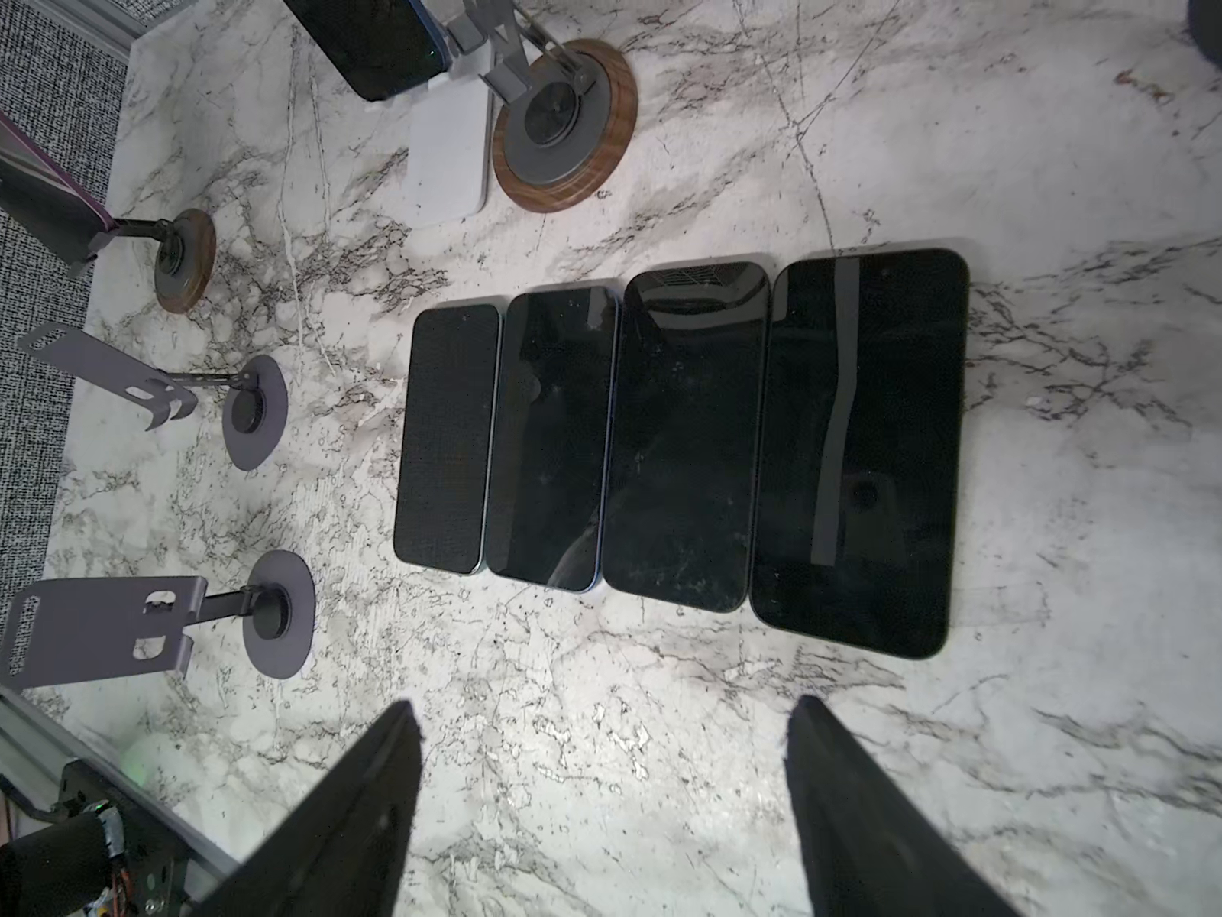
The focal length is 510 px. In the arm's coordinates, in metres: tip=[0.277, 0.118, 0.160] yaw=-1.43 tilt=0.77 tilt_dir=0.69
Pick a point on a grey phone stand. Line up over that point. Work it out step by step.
Grey phone stand: pixel (82, 628)
Where the gripper would land: (740, 617)
Error right in the picture ≈ -0.344 m
Error up in the picture ≈ -0.014 m
Picture right, in the arm's axes = (cos(yaw), sin(yaw)) = (cos(-1.43), sin(-1.43)) = (0.140, -0.990)
Picture up, in the arm's axes = (-sin(yaw), cos(yaw)) = (0.990, 0.140)
Move = error right * picture right + error up * picture up = -0.344 * (0.140, -0.990) + (-0.014) * (0.990, 0.140) = (-0.062, 0.339) m
New position = tip + move = (0.277, 0.118) + (-0.062, 0.339) = (0.215, 0.457) m
Length of the move = sqrt((-0.062)^2 + 0.339^2) = 0.345 m
Lined up before the move (within 0.02 m)? 0.345 >= 0.02, so no
